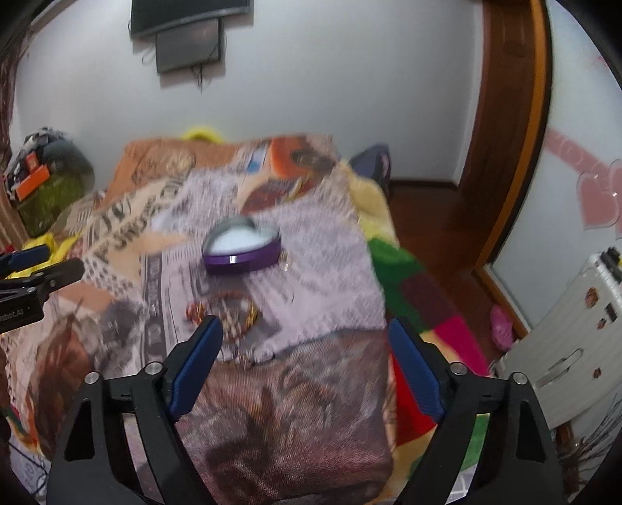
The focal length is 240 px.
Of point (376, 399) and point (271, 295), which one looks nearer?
point (376, 399)

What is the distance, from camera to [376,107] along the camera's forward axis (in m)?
1.320

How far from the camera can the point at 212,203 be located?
39.5 centimetres

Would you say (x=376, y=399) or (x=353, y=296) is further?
(x=353, y=296)

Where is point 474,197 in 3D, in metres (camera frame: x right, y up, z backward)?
(1.416, 0.489, -1.579)

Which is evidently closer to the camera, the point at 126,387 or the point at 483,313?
the point at 126,387

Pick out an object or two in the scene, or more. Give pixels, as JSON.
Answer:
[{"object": "bracelets", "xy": [229, 310]}, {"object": "tin", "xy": [243, 246]}]

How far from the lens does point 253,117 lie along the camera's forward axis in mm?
1258

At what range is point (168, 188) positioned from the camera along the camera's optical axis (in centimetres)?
42.1

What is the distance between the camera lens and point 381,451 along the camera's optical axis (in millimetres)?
126

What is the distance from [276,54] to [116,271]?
1.409m

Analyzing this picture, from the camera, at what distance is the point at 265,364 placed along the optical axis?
18.2cm

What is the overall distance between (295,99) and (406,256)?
1.336 meters

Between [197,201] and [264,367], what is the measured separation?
1.093ft

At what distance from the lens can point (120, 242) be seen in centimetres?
29.1

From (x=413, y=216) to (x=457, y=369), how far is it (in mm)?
1604

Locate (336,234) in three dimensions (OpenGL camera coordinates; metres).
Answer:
(0.046, 0.031, -0.337)

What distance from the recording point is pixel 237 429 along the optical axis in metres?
0.134
